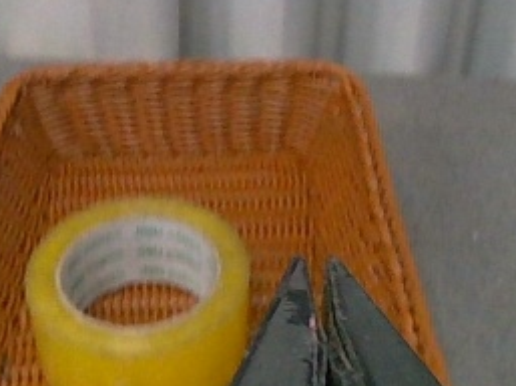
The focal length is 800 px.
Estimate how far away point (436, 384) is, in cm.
7.7
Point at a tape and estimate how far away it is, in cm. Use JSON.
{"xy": [121, 372], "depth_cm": 35.5}
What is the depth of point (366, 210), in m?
0.446
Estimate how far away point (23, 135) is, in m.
0.525
